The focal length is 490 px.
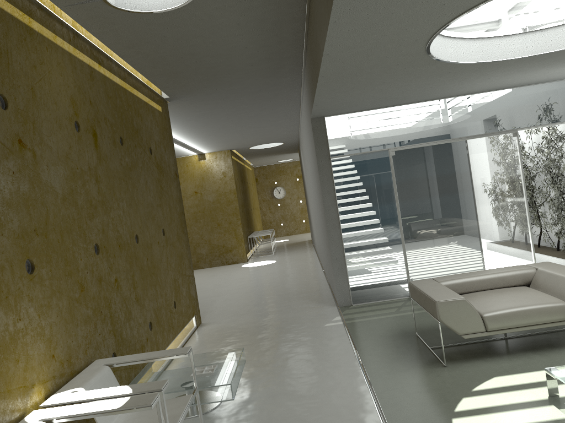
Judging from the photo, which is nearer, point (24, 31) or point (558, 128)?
point (24, 31)

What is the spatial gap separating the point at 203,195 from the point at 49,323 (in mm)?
11143

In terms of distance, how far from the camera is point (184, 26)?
441cm

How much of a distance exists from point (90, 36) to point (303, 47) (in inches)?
89.2

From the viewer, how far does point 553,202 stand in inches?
295

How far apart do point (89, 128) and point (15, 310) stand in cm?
191

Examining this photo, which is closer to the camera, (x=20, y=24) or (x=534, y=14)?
(x=20, y=24)

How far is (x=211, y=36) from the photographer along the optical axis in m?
4.75

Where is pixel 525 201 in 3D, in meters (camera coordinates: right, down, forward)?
(3.38, -0.13, 6.80)

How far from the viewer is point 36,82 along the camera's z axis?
133 inches

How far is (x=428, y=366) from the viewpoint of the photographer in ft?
13.9

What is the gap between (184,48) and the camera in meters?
4.97

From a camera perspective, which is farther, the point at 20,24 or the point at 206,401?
the point at 206,401

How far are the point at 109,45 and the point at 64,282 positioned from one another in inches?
94.4

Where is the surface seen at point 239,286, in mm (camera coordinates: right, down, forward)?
(-889, 1545, 10038)

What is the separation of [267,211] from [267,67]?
16.0 m

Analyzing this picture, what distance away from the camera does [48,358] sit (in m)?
3.01

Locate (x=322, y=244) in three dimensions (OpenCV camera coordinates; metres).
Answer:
(0.76, 0.63, 9.28)

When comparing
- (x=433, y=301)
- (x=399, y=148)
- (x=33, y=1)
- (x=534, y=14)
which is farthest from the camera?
(x=399, y=148)

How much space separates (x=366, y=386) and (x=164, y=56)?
12.5ft

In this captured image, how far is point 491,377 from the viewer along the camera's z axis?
12.6 feet

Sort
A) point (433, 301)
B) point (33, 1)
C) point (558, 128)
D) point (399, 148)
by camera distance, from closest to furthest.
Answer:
point (33, 1)
point (433, 301)
point (399, 148)
point (558, 128)

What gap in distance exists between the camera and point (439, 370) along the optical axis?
4.13 metres
